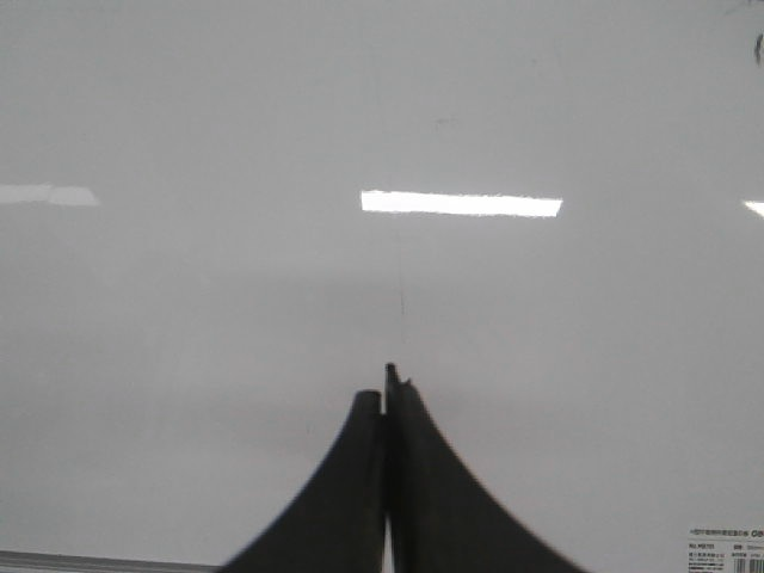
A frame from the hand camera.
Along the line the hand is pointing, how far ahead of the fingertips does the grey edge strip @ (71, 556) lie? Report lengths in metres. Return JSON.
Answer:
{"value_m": 0.152}
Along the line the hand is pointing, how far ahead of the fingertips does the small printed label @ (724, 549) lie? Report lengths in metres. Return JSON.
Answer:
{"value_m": 0.131}
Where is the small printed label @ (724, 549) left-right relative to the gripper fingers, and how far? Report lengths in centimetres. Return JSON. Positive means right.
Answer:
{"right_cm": 16.8}
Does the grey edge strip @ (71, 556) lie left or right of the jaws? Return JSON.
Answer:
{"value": "left"}
